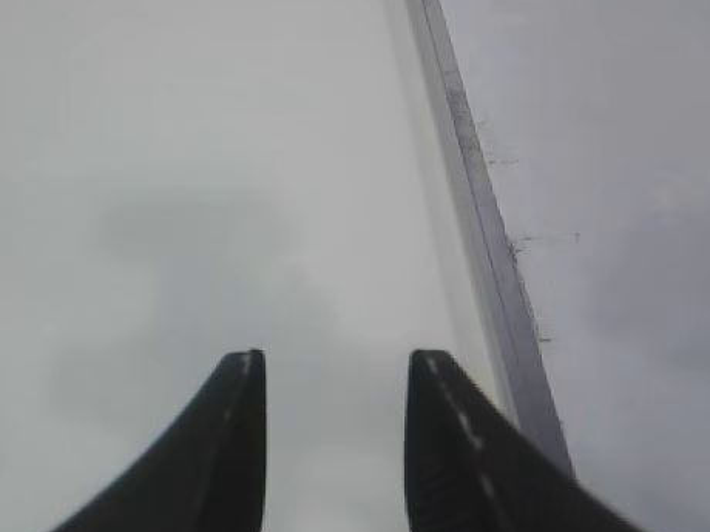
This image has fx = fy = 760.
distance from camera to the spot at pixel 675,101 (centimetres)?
44.0 centimetres, roughly.

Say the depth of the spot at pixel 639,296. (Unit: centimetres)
37.0 centimetres.

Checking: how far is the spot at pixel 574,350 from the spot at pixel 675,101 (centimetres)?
roughly 17.9 centimetres

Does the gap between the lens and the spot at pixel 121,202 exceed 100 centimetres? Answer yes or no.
No

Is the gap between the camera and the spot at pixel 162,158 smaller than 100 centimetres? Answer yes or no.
Yes

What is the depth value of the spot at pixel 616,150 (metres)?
Close to 0.421 metres.

